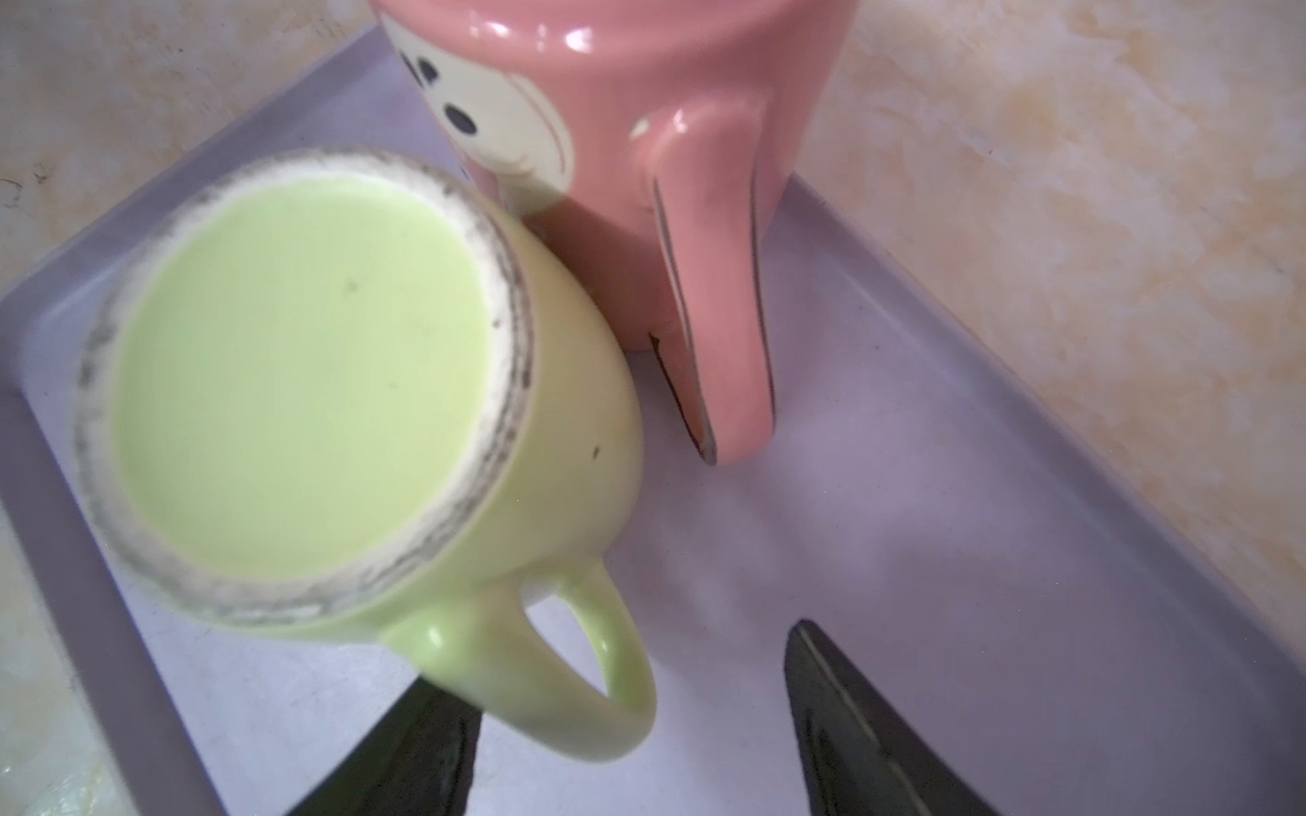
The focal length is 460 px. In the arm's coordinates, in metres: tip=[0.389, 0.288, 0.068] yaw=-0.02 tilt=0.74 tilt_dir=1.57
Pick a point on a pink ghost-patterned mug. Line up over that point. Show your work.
Pink ghost-patterned mug: pixel (602, 70)
Where the gripper would land: (639, 653)
Error right in the picture: about -0.005 m
Error up in the picture: about 0.077 m
Picture right, in the arm's axes = (cos(yaw), sin(yaw)) = (cos(-0.02), sin(-0.02)) = (1.000, -0.020)
Picture up, in the arm's axes = (-sin(yaw), cos(yaw)) = (0.020, 1.000)
Move = error right * picture right + error up * picture up = -0.005 * (1.000, -0.020) + 0.077 * (0.020, 1.000) = (-0.003, 0.077) m
New position = tip + move = (0.389, 0.288) + (-0.003, 0.077) = (0.386, 0.365) m
Length of the move = sqrt((-0.003)^2 + 0.077^2) = 0.077 m
Already lined up (within 0.02 m)? 0.077 >= 0.02, so no
